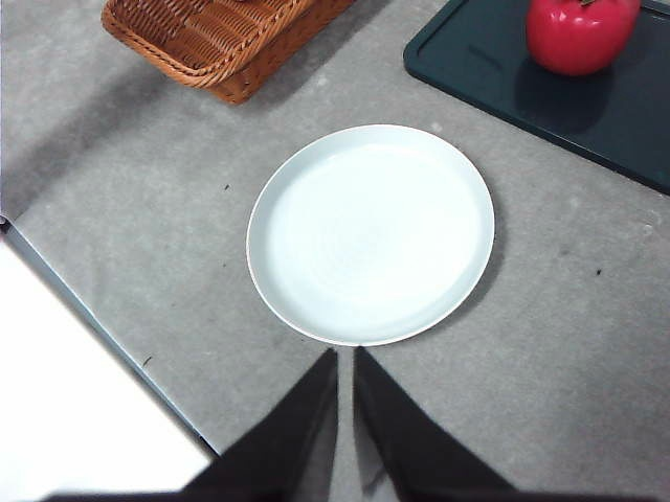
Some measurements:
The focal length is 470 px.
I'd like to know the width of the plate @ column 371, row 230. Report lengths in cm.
18.5 cm
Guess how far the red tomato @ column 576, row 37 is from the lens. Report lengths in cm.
34.2 cm
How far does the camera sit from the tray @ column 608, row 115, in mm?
365 mm
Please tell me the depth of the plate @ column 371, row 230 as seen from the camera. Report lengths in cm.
36.6 cm
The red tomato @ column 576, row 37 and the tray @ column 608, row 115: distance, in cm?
6.6 cm
